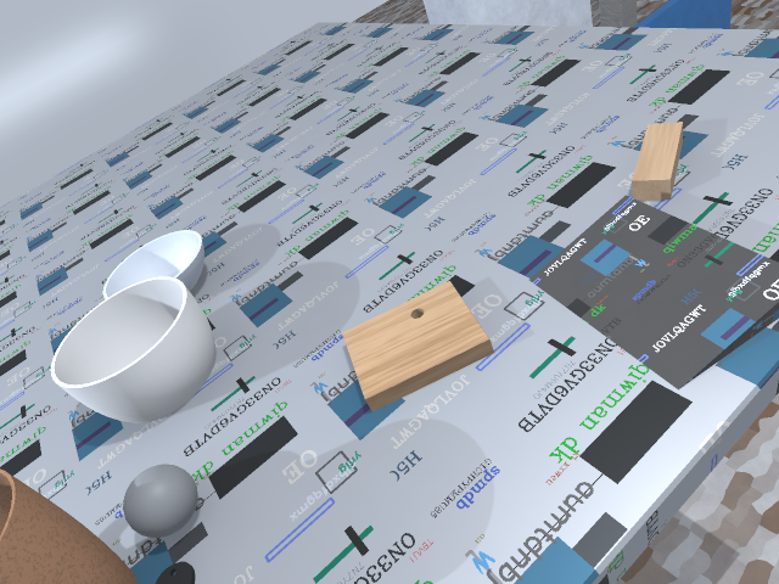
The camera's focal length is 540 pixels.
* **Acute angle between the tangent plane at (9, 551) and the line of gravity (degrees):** 0
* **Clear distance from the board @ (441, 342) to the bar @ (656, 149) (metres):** 0.147
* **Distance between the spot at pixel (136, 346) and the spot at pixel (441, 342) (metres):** 0.271
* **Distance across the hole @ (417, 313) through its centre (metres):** 0.009
